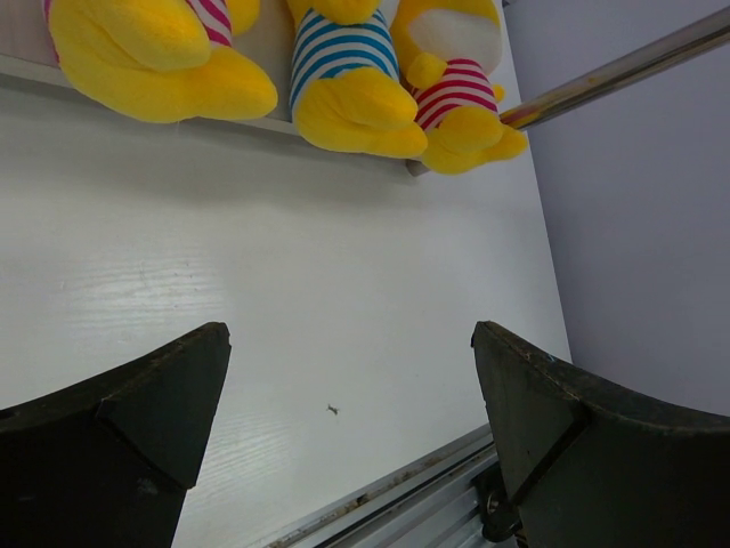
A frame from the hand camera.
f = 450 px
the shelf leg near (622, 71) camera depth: 14 inches
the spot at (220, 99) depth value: 8 inches
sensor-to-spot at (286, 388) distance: 14 inches
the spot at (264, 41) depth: 12 inches
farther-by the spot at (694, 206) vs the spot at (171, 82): 18 inches
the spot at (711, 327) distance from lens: 26 inches
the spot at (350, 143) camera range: 12 inches
